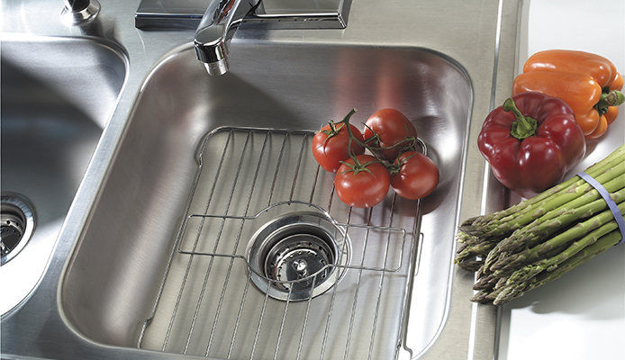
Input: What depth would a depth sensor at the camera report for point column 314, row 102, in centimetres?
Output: Somewhere near 108.4 centimeters.
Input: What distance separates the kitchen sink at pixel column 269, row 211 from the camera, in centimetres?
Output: The kitchen sink at pixel column 269, row 211 sits about 103.5 centimeters away.
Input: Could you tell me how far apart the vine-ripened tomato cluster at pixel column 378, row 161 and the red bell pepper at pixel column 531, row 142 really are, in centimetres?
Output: Estimated: 17.5 centimeters.
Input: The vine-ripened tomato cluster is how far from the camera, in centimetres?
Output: Around 96.7 centimeters.
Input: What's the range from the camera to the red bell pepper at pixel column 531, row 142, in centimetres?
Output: It's 84.5 centimeters away.
